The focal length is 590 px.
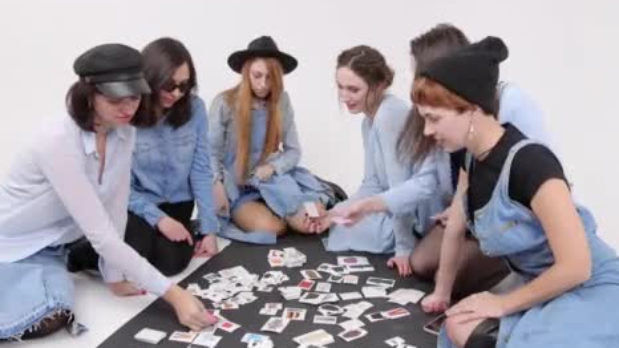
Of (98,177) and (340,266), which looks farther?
(340,266)

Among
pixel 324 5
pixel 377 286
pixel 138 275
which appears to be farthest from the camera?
pixel 324 5

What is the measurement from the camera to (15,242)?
8.44 ft

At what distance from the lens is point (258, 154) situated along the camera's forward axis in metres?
3.91

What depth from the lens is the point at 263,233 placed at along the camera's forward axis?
370 cm

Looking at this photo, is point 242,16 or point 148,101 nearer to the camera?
point 148,101

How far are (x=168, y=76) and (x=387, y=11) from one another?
8.27ft

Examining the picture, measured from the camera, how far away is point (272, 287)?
10.2ft

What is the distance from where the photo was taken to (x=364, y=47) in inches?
129

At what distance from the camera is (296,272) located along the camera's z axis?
3286mm

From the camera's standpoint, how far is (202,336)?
2581mm

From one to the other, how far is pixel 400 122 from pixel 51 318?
6.45 feet

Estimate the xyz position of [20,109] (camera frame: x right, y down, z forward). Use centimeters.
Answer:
(-247, -55, 500)

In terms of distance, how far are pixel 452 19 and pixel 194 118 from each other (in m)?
2.50

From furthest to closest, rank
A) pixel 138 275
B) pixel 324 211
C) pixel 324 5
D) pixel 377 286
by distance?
pixel 324 5, pixel 324 211, pixel 377 286, pixel 138 275

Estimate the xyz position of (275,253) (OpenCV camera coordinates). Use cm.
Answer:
(-20, 47, 351)

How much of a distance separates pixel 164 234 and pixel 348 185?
1909mm

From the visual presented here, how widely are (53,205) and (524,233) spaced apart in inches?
76.9

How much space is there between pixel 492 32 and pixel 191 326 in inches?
132

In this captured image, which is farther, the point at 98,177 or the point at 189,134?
the point at 189,134

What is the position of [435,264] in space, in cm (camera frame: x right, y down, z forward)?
(66, 48, 311)

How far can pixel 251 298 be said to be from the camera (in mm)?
2960

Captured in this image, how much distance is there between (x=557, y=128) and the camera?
4.49 metres
